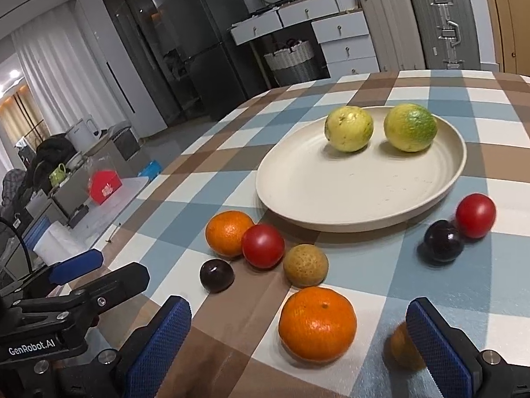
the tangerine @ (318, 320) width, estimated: 3.9 centimeters.
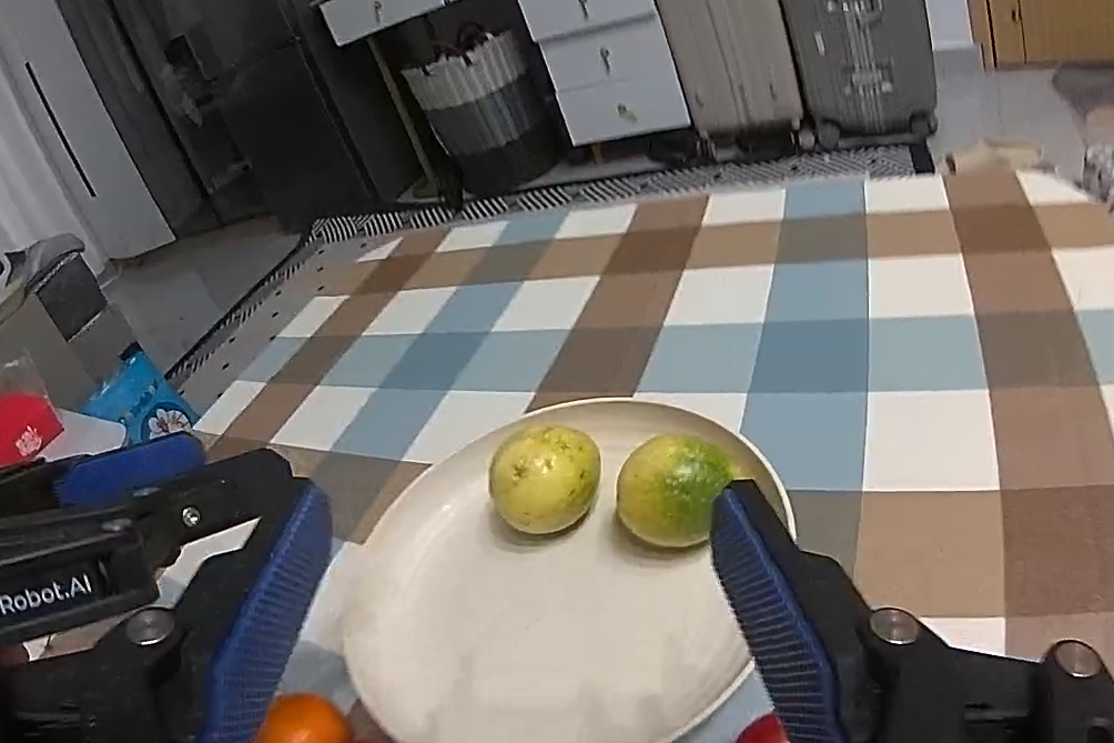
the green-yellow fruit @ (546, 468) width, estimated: 4.8 centimeters.
